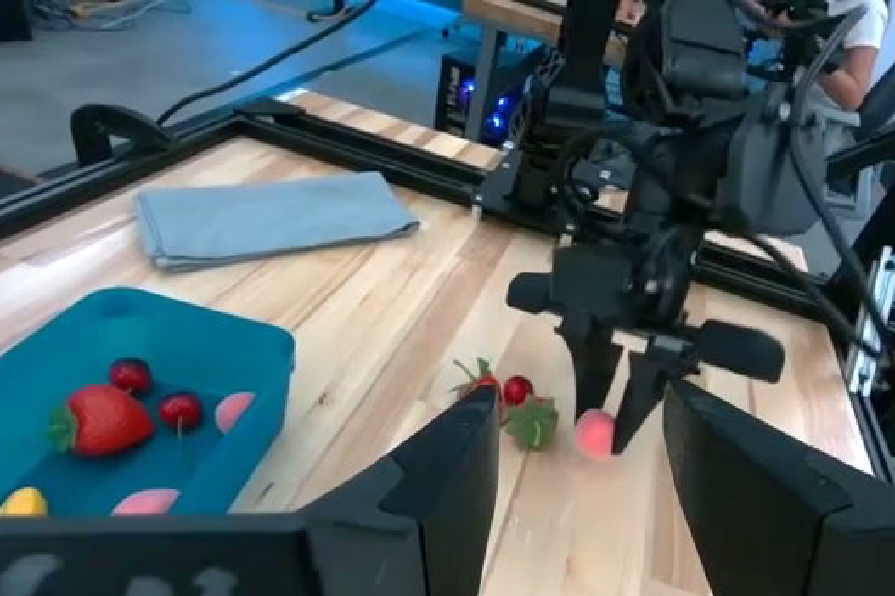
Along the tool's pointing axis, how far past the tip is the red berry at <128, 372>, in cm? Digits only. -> 20.8
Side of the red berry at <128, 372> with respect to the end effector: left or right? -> left
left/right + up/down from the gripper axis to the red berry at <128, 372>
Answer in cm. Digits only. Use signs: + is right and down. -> [-26.0, 9.6]
